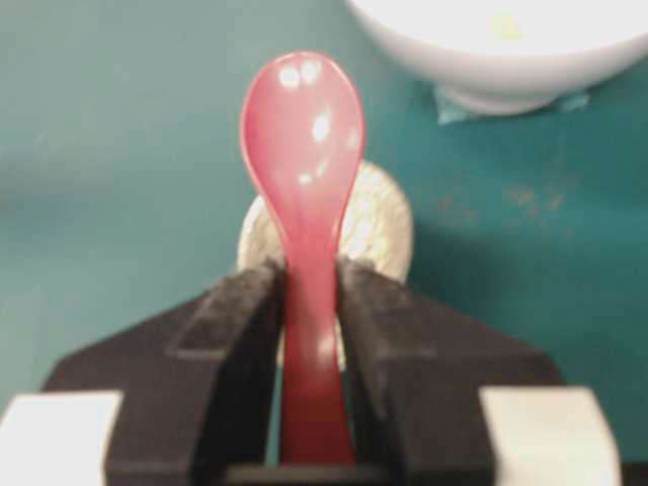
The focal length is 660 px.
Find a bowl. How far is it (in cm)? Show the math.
Pixel: (506, 76)
Endpoints: (398, 62), (637, 62)
Size in pixels = 637 − 398 = 239 px
Real size ≈ 8.9 cm
Depth = focal length × real size ÷ size in pixels = 660 × 8.9 ÷ 239 = 24.6 cm
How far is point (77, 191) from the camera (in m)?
0.308
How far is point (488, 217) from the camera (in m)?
0.270
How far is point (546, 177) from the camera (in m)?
0.278
